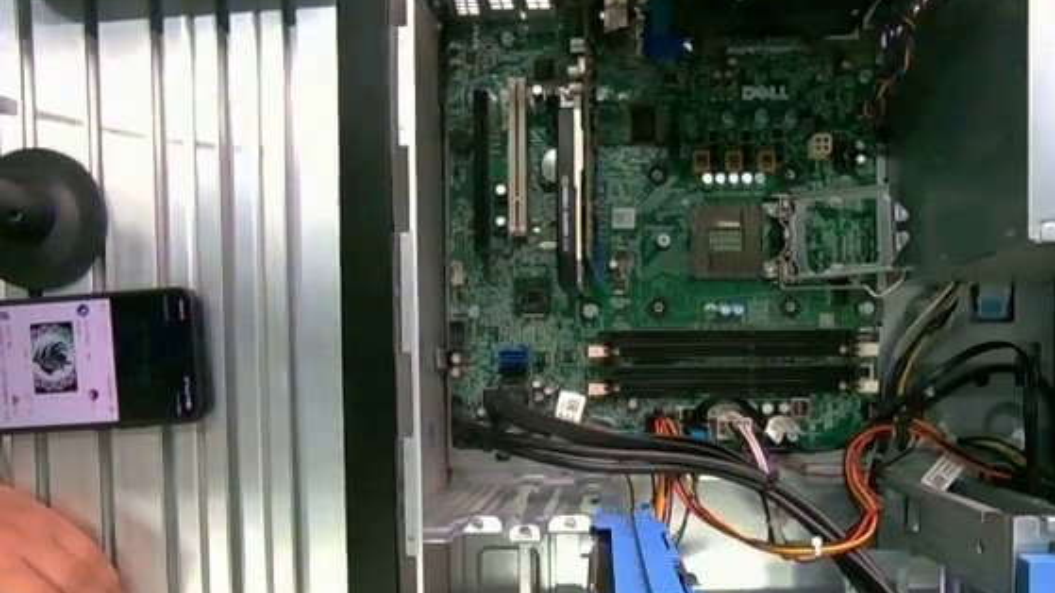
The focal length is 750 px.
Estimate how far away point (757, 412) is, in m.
0.409
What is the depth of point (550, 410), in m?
0.424
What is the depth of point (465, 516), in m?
0.320
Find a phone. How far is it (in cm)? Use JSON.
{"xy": [106, 359], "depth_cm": 43.5}
